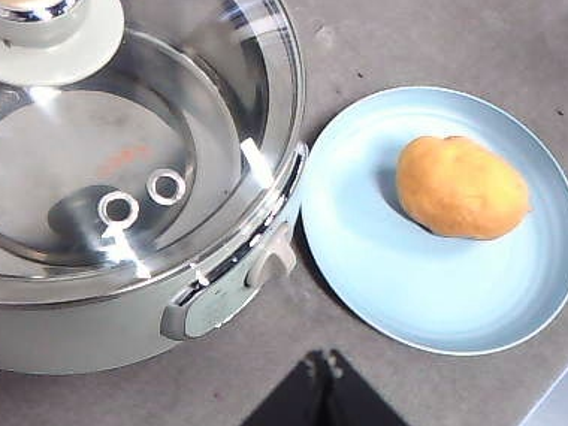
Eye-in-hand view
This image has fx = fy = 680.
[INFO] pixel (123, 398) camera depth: 40.4 centimetres
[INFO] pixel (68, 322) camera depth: 30.0 centimetres
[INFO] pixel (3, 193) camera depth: 39.2 centimetres
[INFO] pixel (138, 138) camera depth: 40.1 centimetres
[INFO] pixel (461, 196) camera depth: 42.9 centimetres
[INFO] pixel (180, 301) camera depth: 32.2 centimetres
